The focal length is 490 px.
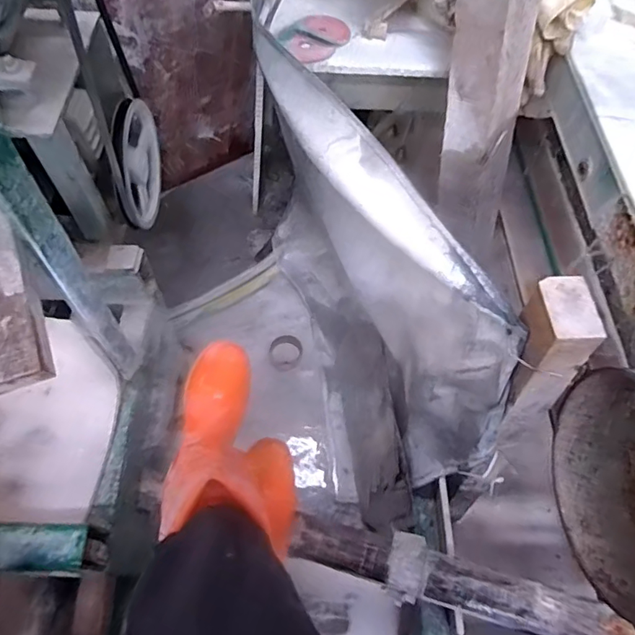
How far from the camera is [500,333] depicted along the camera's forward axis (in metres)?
0.63

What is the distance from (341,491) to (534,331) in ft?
2.34

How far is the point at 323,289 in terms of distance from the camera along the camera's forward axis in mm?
1325

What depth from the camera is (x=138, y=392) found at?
816 millimetres

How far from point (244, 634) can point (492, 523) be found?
95.7 centimetres

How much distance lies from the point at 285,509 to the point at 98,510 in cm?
27.4

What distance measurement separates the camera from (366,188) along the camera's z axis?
720 millimetres

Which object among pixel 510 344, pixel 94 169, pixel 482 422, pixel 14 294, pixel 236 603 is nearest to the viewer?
pixel 236 603

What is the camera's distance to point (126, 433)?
774 millimetres

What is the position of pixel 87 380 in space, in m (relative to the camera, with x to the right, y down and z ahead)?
(-0.367, 0.098, 0.772)

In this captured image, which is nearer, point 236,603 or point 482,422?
point 236,603

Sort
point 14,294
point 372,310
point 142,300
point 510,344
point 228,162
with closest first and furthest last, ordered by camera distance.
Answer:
point 14,294 < point 510,344 < point 142,300 < point 372,310 < point 228,162

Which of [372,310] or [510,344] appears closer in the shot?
[510,344]

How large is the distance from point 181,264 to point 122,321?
559 mm

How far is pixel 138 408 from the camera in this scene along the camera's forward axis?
810 millimetres

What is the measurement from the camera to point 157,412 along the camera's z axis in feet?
3.24

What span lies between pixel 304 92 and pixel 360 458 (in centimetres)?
77.0

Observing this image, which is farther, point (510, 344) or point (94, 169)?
point (94, 169)

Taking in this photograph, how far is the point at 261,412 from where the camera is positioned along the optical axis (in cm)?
128.8

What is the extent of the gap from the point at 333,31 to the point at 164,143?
0.68 meters

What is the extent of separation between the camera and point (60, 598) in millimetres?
684

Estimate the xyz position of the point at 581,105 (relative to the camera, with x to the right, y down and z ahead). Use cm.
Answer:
(34.6, -28.2, 65.2)

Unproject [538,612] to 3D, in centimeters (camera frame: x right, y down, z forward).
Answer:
(29.8, 40.0, 70.2)
